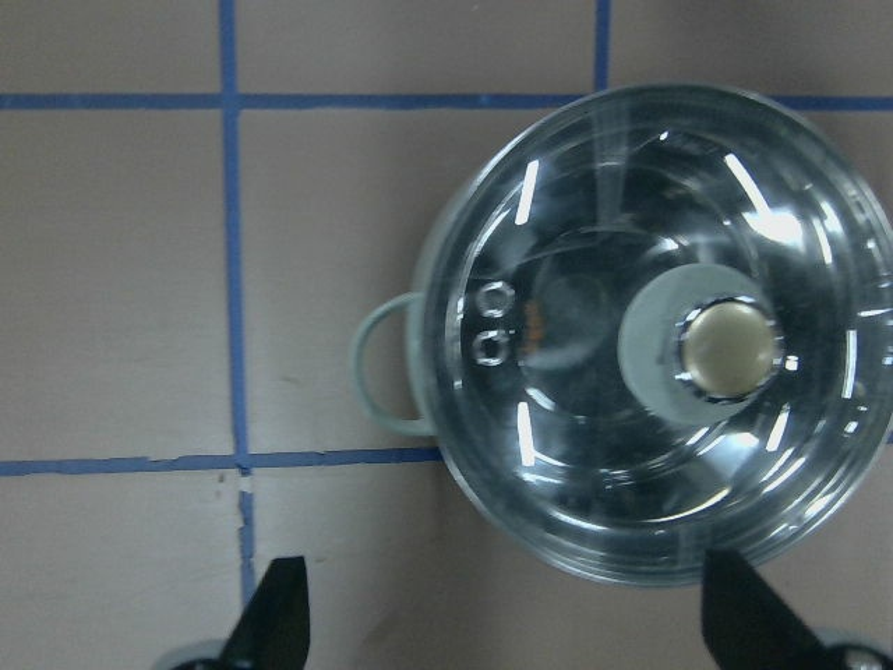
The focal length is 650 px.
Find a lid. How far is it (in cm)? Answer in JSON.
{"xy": [659, 342], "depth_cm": 26.8}
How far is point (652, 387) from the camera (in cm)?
27.0
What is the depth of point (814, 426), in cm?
33.8
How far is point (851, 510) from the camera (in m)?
0.475
